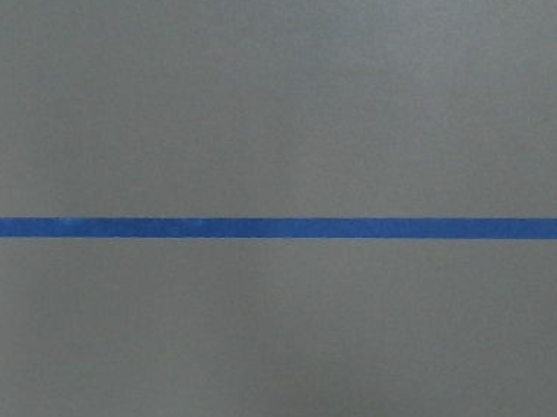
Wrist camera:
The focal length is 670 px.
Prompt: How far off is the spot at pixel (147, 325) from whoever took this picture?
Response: The camera is 338 mm from the spot at pixel (147, 325).

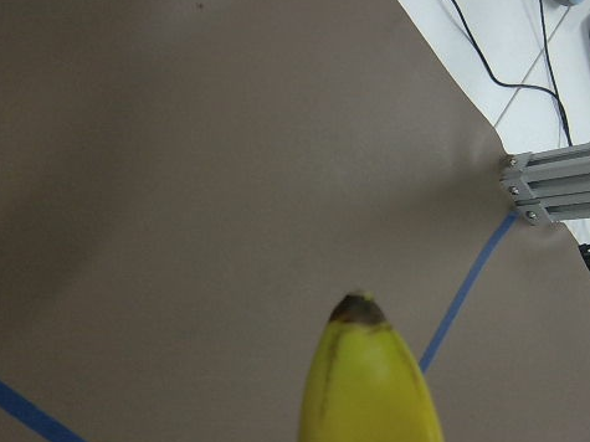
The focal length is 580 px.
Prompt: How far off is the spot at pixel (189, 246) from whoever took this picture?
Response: The camera is 369 mm from the spot at pixel (189, 246).

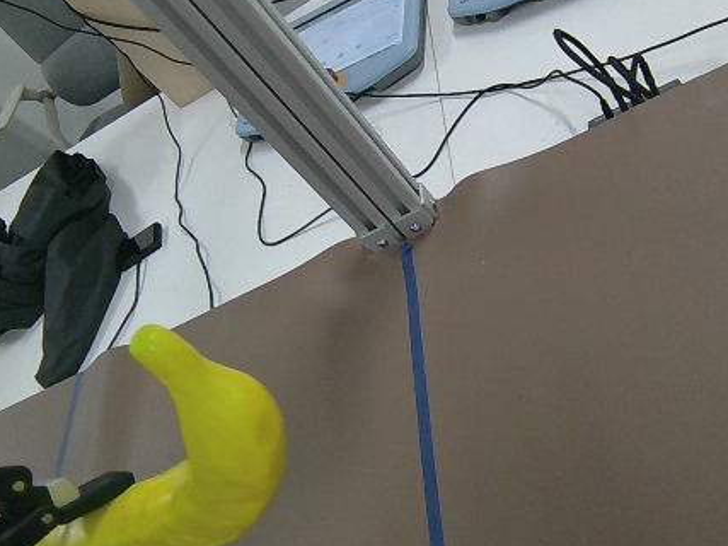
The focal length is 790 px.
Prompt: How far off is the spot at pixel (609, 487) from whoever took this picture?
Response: The camera is 455 mm from the spot at pixel (609, 487).

